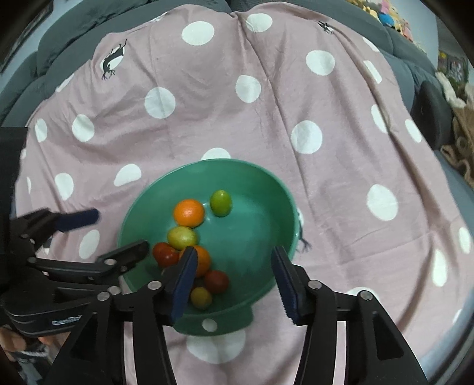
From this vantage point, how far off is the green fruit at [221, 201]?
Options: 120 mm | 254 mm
254 mm
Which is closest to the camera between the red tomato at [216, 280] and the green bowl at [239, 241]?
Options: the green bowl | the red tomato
the red tomato
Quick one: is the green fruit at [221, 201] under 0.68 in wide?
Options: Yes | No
No
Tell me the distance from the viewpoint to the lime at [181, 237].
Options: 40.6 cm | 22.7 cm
22.7 cm
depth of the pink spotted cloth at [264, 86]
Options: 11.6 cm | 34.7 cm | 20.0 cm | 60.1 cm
34.7 cm
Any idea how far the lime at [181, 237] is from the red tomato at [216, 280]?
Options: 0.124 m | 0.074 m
0.074 m
